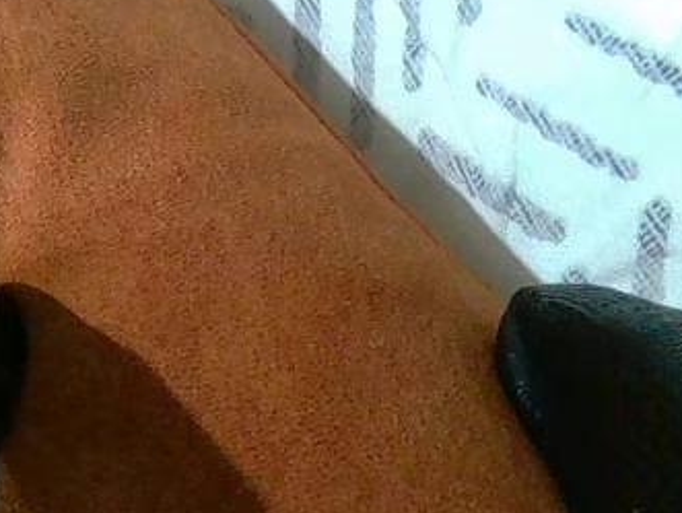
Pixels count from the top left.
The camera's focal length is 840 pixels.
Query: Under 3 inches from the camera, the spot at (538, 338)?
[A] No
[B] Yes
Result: A
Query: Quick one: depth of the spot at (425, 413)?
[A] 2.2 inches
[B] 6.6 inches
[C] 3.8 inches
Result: C
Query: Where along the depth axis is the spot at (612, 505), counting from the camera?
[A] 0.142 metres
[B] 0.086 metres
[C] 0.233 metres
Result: B
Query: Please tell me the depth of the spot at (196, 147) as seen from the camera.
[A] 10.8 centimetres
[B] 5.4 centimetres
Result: A
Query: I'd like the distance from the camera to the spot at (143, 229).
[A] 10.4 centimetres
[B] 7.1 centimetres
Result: A
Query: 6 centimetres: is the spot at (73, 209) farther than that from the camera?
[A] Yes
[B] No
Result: A
